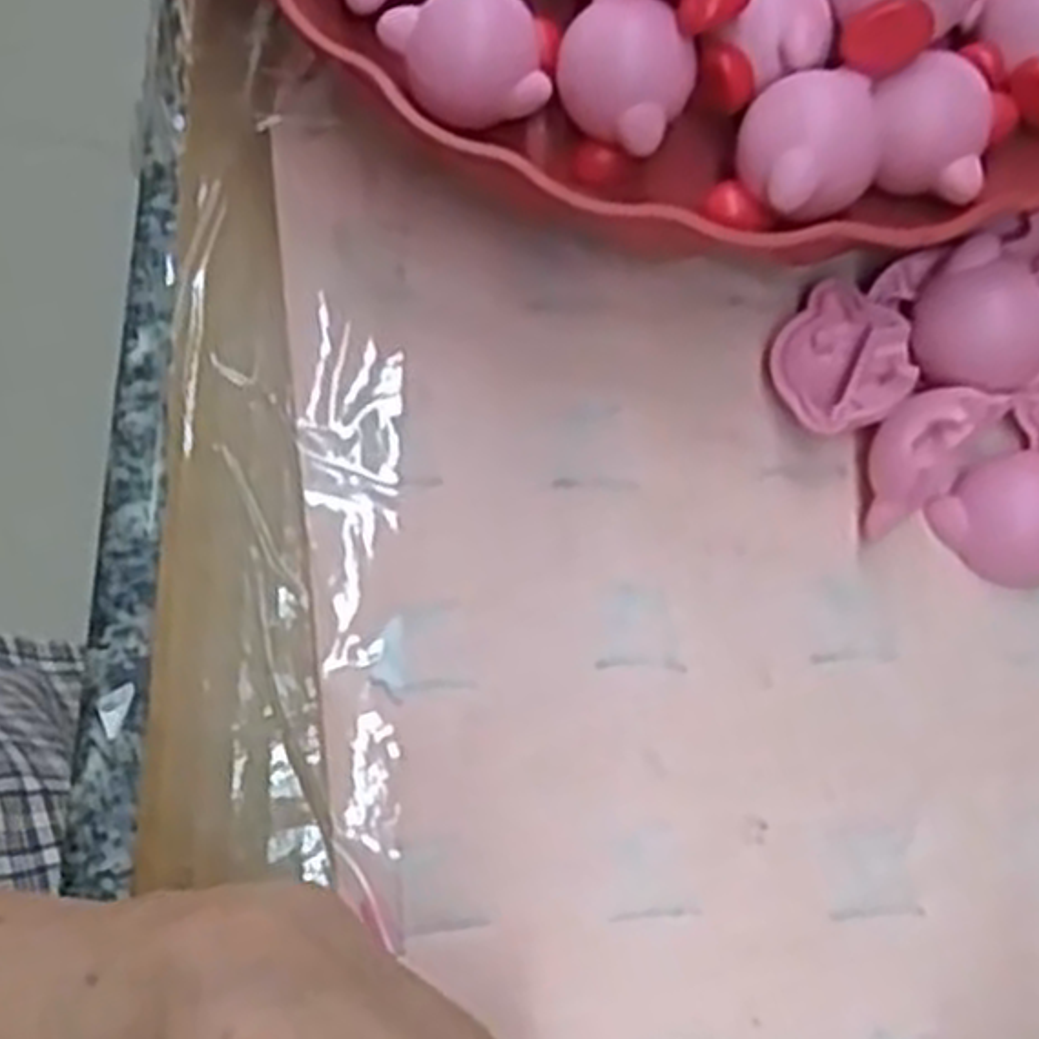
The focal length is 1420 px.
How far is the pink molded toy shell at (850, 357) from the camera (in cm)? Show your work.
Edges: (892, 305), (794, 423)
Actual span: about 3.3 cm
Span in pixels = sqrt((892 - 794)^2 + (423 - 305)^2) = 153 px
Depth = focal length * actual span / span in pixels = 1420 * 3.3 / 153 = 30.6 cm
